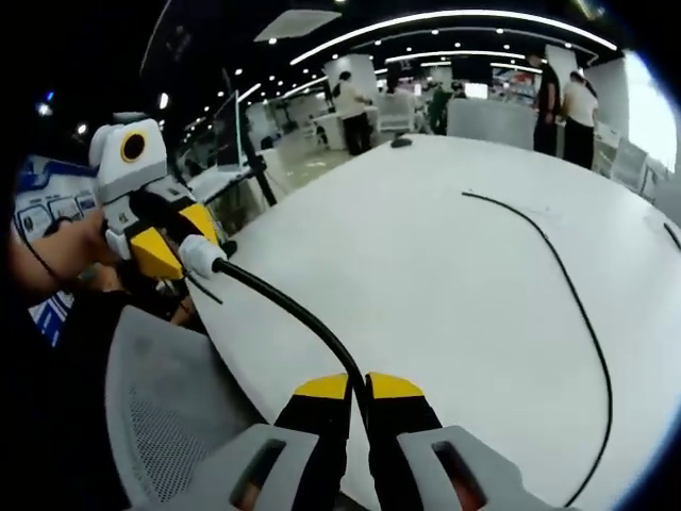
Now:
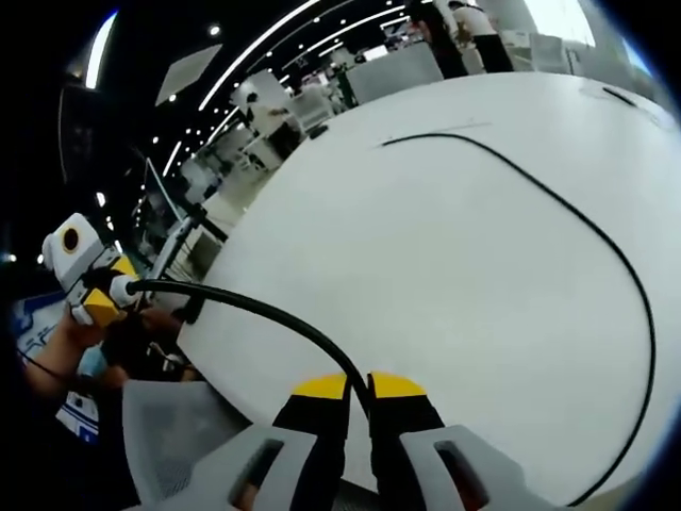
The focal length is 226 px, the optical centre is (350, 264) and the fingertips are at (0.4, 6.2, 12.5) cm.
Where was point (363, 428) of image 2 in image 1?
[361, 428]
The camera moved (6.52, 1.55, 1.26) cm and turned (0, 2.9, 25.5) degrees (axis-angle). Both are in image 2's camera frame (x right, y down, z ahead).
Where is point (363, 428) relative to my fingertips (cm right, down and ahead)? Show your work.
Same point in image 1: (361, 428)
Lens distortion: too large to triangulate
Depth ≈ 16.0 cm
Right of the camera ≈ 1.1 cm
Down from the camera ≈ 14.4 cm
From the fingertips = (right, down, depth) - fingertips = (1.1, 14.4, 16.0) - (0.4, 6.2, 12.5) = (0.7, 8.2, 3.5) cm
Between the fingers? no
